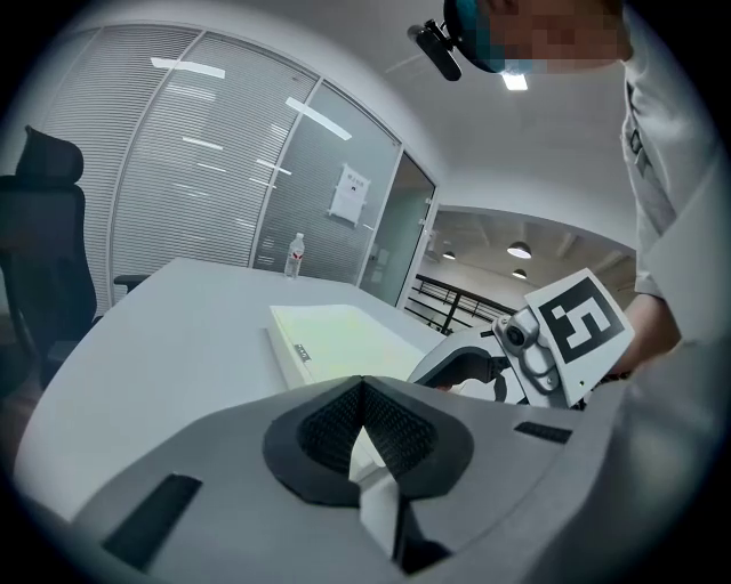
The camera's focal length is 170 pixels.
The folder at (342, 337) and point (484, 253) sit about 4809 millimeters from each other.
Looking through the camera, the folder at (342, 337) is about 310 millimeters away.
Of the two, point (216, 399) and point (347, 242), the farther is point (347, 242).
The z-distance from the camera to point (337, 259) is 1635 millimeters.
The distance between the lens and point (224, 318) is 311 millimeters.
Point (484, 253) lies at roughly 3767 millimeters from the camera.
The nearer to the camera, of point (401, 323) and point (226, 250), is point (401, 323).
Point (226, 250) lies at a distance from point (337, 259) of about 949 millimeters.
